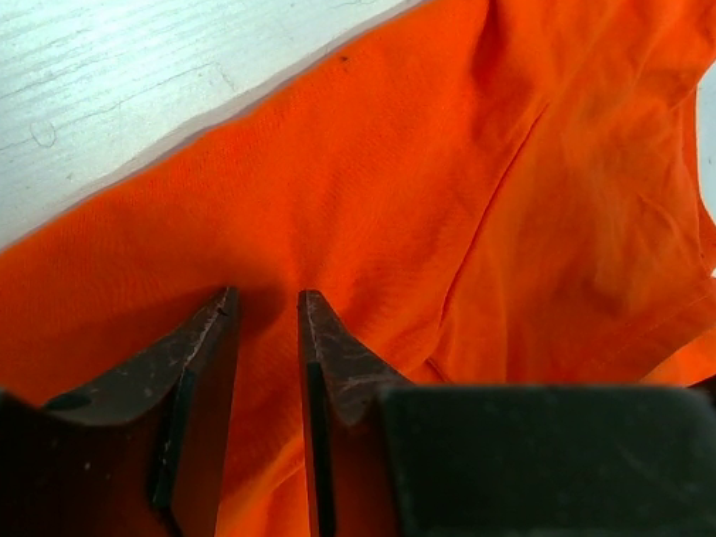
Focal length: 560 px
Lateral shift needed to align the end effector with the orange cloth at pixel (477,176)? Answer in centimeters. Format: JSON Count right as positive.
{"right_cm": 6.9}
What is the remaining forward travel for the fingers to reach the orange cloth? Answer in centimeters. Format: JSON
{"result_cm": 5.2}
